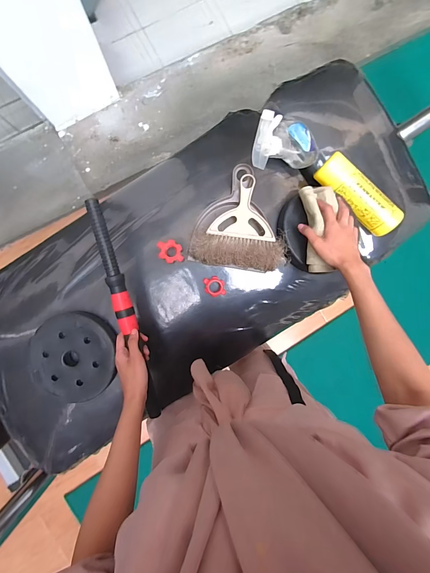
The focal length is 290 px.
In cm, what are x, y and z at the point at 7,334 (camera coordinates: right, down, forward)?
(-43.1, 10.0, 60.2)

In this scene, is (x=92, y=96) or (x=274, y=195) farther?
(x=92, y=96)

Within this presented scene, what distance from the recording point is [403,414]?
0.31 meters

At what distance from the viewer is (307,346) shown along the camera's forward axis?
1.31 m

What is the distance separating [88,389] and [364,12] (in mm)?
1796

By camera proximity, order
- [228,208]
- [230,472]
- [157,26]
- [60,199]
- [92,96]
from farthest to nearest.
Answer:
[157,26] → [60,199] → [92,96] → [228,208] → [230,472]

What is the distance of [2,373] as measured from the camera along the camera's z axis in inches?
23.44

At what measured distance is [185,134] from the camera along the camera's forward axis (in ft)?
3.90

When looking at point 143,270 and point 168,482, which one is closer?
point 168,482

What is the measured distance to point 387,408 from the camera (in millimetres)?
326

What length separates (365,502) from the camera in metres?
0.18

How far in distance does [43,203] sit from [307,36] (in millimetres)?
1318

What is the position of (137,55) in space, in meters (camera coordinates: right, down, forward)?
(-0.382, -1.139, 1.427)

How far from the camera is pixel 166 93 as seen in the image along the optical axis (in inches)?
45.50

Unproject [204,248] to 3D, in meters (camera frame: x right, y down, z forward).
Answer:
(-0.020, -0.071, 0.548)

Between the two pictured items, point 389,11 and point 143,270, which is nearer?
point 143,270

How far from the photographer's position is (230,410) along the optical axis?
0.43m

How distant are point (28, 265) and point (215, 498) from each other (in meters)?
0.62

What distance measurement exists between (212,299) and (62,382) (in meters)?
0.34

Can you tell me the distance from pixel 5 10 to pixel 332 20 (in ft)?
4.09

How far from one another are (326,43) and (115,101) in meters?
0.93

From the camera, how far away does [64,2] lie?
750 millimetres

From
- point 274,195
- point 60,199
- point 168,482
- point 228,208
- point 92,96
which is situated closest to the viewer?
point 168,482
